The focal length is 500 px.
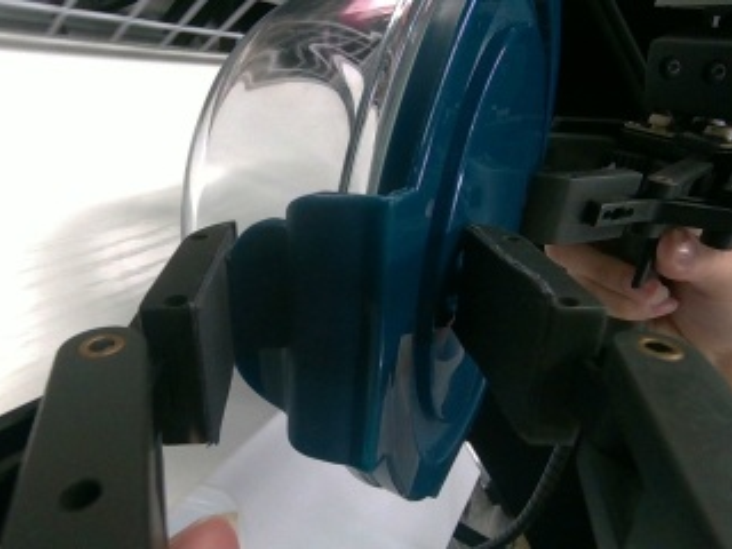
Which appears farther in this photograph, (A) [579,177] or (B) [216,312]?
(A) [579,177]

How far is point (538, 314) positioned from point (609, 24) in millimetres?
1294

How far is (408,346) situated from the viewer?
110 millimetres

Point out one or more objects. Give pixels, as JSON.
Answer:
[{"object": "clear bowl", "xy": [291, 113]}]

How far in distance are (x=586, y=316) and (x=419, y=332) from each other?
4.0 centimetres

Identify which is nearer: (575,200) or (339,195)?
(339,195)

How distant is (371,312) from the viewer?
94mm

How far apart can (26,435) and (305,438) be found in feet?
0.181

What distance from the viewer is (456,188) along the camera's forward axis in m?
0.105

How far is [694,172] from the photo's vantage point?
191 millimetres

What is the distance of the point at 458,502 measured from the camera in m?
0.603

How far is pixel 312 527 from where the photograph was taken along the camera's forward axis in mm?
415

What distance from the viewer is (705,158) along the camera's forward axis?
0.676ft

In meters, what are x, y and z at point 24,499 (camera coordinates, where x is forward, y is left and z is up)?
(0.046, 0.034, -0.022)

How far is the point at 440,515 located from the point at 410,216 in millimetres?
553

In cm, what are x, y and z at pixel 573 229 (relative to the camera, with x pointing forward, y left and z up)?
(17.2, -6.8, 1.5)

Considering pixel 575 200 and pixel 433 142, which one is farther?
pixel 575 200

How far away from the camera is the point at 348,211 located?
89 millimetres
